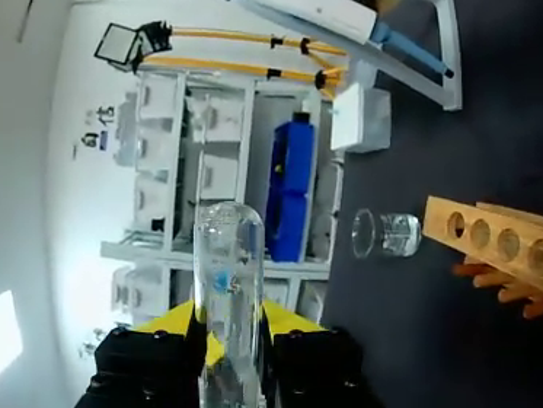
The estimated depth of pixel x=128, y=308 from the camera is 1.91 m.
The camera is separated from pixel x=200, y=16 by 2.11 m.
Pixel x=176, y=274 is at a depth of 2.32 m.
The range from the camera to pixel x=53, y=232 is 2.20 m.
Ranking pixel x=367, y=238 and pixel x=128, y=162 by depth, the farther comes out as pixel x=128, y=162.
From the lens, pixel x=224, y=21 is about 2.14 m away.
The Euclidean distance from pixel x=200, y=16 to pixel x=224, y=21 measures 0.21 m.
